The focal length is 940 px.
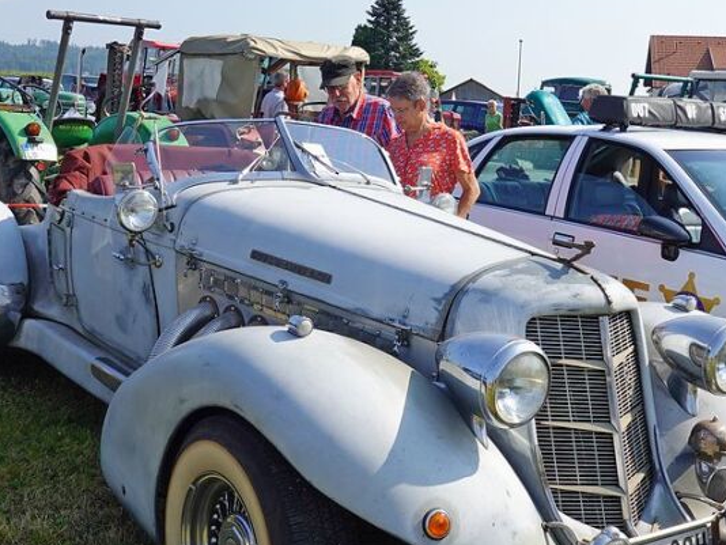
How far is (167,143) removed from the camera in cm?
435

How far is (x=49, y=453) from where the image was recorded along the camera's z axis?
4.18 meters

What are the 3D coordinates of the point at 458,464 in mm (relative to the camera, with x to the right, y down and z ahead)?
(249, 504, 2528)

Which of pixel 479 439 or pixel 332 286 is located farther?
pixel 332 286

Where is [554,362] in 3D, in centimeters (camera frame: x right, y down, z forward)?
(57, 27, 288)

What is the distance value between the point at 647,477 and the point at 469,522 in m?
0.86

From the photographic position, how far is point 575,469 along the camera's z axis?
2850 millimetres

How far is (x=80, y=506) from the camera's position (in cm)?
372

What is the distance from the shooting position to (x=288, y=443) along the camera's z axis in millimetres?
2474

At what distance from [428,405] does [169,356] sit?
0.87m

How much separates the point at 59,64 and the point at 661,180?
209 inches

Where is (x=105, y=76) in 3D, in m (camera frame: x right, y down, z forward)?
(-4.56, -3.46, 16.34)

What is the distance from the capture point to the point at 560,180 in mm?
5949

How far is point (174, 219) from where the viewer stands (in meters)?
3.90

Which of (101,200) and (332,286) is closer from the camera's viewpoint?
(332,286)

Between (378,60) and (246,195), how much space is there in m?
51.0

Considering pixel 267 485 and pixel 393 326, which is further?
pixel 393 326

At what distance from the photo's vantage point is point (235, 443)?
2.64 m

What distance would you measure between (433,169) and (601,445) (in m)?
2.71

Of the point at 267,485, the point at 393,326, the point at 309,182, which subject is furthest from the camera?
the point at 309,182

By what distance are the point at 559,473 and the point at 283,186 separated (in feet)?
5.89

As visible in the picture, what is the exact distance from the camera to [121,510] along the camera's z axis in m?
3.71

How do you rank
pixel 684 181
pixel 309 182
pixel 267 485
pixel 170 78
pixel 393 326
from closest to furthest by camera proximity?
pixel 267 485, pixel 393 326, pixel 309 182, pixel 684 181, pixel 170 78
